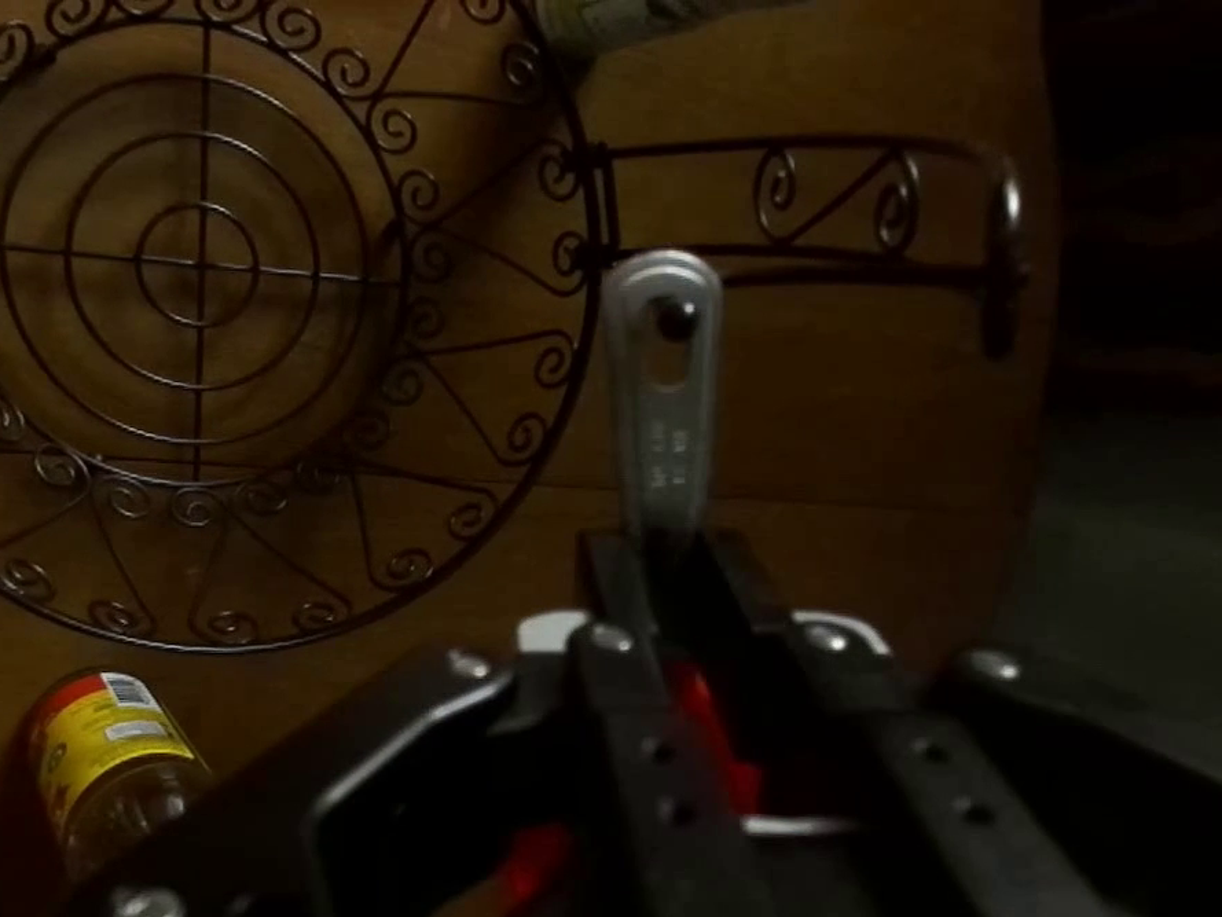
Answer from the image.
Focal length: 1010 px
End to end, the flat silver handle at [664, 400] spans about 0.04 m.
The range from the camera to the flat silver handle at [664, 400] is 0.15 m.
